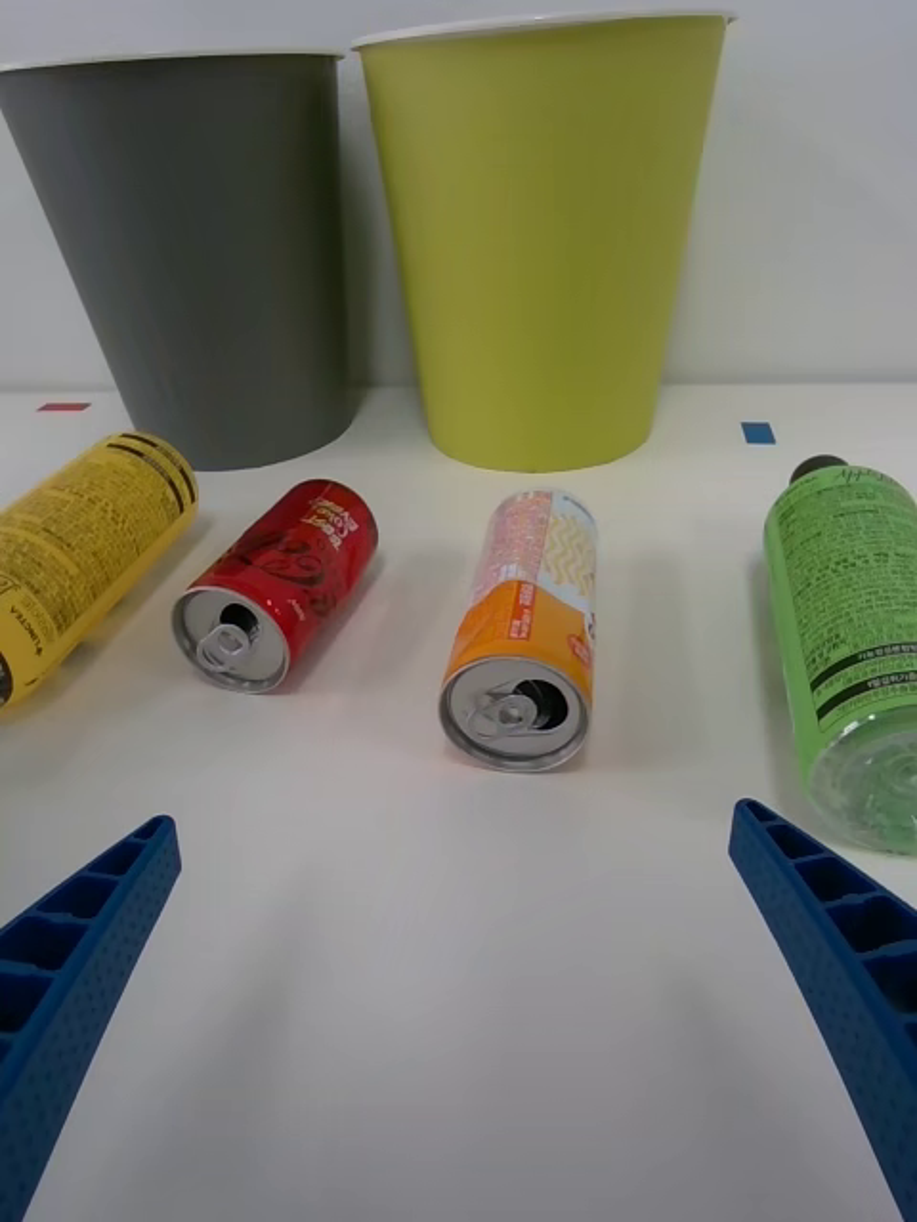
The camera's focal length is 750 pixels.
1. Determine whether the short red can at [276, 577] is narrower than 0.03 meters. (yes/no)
no
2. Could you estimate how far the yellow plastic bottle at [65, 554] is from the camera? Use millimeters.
Close to 322 millimeters.
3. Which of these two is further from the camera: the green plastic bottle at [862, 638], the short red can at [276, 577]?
It would be the short red can.
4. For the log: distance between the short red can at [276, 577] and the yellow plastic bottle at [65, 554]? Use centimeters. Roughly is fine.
My estimate is 10 centimeters.
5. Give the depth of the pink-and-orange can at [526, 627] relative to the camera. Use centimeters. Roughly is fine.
Maybe 26 centimeters.
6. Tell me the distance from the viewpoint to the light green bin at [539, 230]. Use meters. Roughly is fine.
Depth: 0.38 meters.
